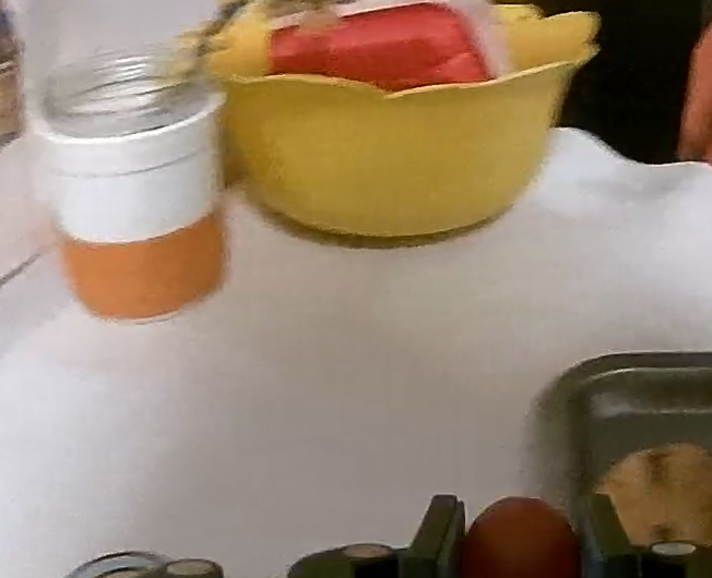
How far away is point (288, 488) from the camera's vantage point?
0.275m

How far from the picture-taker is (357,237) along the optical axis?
0.427m

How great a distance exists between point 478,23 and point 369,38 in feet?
0.195

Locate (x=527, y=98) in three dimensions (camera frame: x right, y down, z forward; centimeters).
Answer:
(7.7, -8.9, 36.1)

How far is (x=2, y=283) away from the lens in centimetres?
35.0

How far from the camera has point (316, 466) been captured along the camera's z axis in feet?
0.933

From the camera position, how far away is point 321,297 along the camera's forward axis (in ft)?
1.243

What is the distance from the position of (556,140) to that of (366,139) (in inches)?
8.09

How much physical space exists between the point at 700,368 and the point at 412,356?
118mm

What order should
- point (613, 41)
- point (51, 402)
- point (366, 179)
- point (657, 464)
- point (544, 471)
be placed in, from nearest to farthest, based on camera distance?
point (657, 464), point (544, 471), point (51, 402), point (366, 179), point (613, 41)

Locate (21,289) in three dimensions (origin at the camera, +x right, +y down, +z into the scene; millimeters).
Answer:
(-158, -1, 358)

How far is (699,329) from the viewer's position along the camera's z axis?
0.343 meters

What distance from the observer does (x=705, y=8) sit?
2.086ft

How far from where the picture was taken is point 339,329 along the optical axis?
355 mm

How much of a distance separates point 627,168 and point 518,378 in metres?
0.232

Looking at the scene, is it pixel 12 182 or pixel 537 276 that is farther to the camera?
pixel 537 276

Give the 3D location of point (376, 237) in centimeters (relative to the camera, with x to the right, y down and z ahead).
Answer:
(1.0, -2.7, 42.7)

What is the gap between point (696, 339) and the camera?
33.8 centimetres

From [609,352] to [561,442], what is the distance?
76 mm

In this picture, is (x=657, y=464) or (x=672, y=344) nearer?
(x=657, y=464)

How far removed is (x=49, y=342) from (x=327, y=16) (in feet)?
0.647

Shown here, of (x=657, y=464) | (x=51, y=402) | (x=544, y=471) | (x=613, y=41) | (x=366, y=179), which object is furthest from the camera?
(x=613, y=41)
